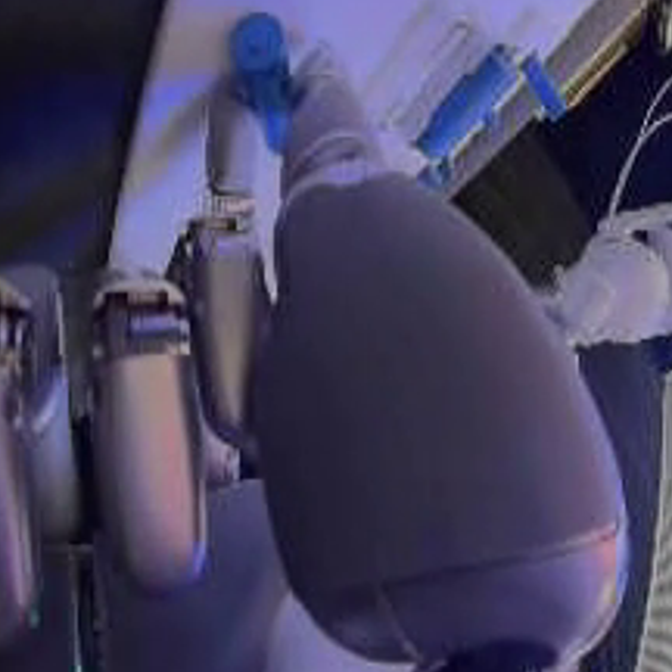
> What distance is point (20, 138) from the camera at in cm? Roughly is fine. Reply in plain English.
In this image, the depth of point (20, 138) is roughly 8 cm.
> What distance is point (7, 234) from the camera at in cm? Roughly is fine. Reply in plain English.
In this image, the depth of point (7, 234) is roughly 10 cm.
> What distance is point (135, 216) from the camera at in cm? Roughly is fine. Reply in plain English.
In this image, the depth of point (135, 216) is roughly 14 cm.
